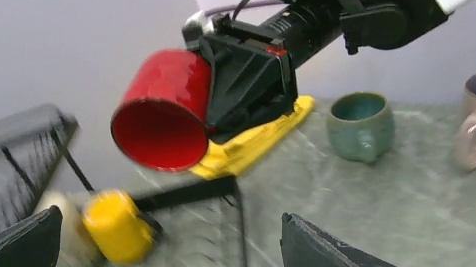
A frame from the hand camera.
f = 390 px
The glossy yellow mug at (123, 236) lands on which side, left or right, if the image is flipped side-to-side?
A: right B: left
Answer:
A
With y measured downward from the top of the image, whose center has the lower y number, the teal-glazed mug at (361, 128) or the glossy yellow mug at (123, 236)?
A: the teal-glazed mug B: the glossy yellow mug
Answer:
A
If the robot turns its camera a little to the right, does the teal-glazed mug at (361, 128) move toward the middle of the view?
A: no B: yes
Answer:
B
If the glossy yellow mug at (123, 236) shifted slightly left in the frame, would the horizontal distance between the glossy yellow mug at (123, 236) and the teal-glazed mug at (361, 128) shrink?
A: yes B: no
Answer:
B
